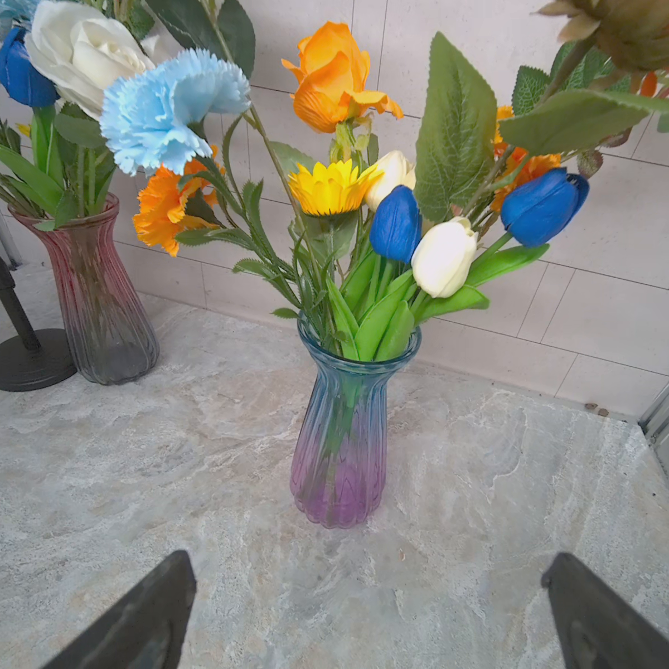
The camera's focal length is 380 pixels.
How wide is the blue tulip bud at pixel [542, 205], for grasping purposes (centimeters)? 3.0 cm.
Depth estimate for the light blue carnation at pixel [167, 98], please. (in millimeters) 169 mm.
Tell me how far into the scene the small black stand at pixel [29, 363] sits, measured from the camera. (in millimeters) 501 mm.
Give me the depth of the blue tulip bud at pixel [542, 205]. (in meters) 0.199 m.
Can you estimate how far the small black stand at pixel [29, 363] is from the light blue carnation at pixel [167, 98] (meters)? 0.508 m.
